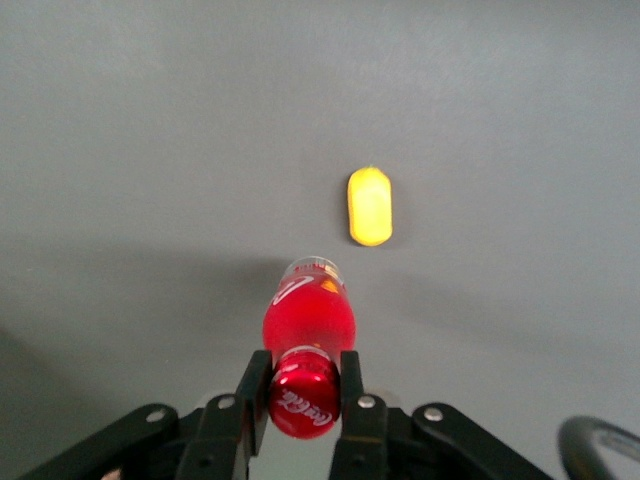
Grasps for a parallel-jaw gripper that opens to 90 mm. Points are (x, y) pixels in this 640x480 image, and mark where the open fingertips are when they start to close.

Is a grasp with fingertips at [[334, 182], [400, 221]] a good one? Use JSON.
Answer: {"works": true}

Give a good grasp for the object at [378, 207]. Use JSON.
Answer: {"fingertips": [[338, 207], [396, 203]]}

